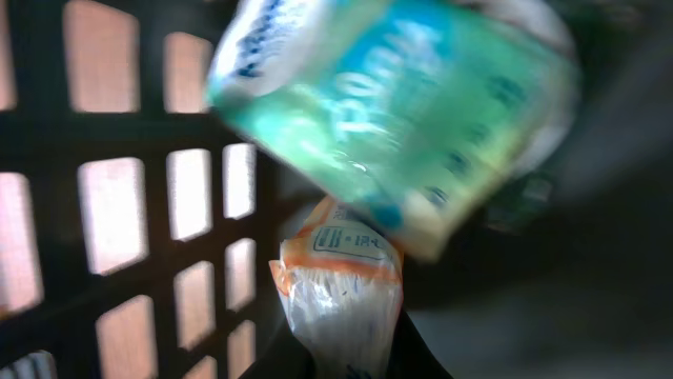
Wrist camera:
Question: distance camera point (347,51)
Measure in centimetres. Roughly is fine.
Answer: 7 centimetres.

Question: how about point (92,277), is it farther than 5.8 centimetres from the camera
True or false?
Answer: True.

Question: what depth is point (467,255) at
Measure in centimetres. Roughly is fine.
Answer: 13 centimetres.

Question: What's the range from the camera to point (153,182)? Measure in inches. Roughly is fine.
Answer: 3 inches.

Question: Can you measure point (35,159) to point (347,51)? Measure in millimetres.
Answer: 62 millimetres.

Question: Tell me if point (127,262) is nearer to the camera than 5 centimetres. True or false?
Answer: False.

